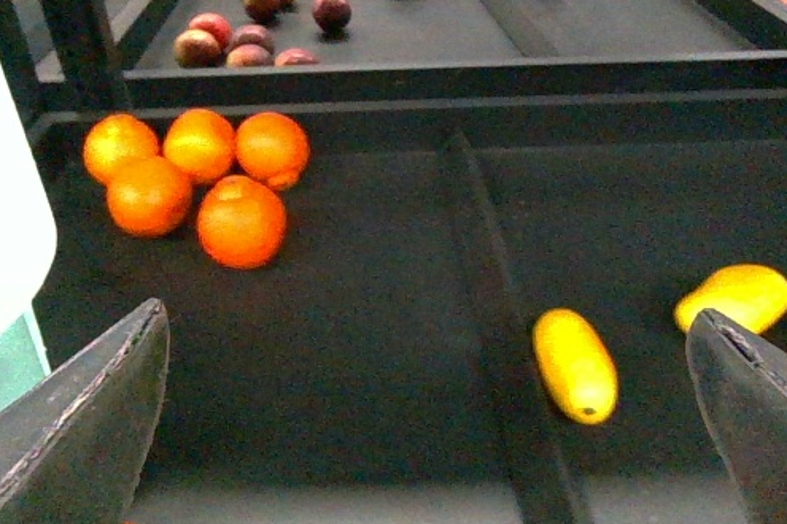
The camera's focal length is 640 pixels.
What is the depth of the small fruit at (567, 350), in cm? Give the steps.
Actual size ≈ 10.8 cm
Endpoints: (548, 311), (603, 421)
Apparent size = sqrt((603 - 548)^2 + (421 - 311)^2) = 123 px
Depth = focal length * actual size / apparent size = 640 * 10.8 / 123 = 56.2 cm
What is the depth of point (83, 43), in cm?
75.6
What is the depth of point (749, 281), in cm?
57.8
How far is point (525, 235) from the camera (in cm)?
72.9
